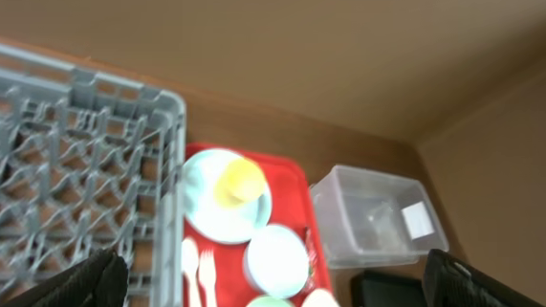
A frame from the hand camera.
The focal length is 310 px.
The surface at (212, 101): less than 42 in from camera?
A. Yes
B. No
A.

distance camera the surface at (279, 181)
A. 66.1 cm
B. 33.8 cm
A.

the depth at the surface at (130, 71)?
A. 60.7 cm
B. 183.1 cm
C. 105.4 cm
A.

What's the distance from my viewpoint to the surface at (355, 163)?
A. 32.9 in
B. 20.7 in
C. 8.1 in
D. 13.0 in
A.

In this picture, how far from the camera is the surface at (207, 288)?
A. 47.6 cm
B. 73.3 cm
A.

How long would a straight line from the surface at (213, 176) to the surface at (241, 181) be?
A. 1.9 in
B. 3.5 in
B.

